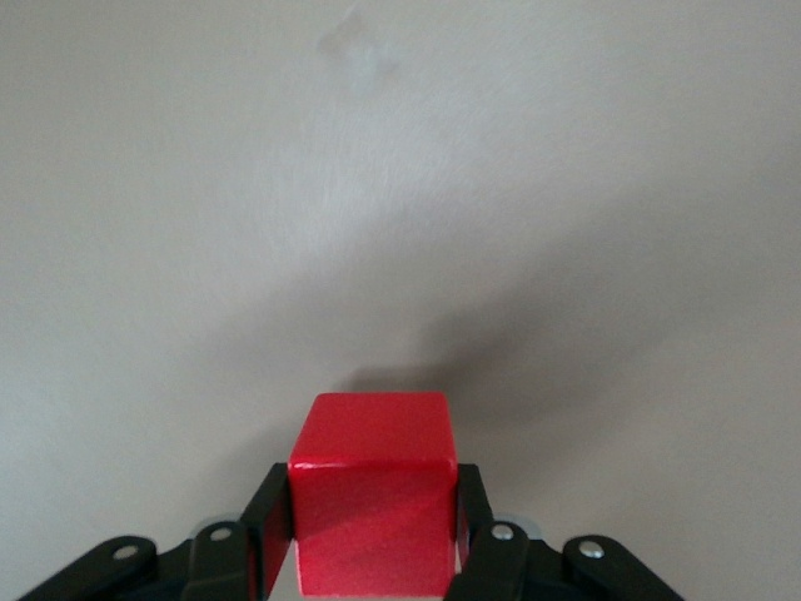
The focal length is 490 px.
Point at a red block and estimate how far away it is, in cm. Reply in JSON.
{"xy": [373, 456], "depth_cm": 13.9}
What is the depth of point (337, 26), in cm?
19.7
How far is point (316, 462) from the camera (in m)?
0.138
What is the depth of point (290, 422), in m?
0.224
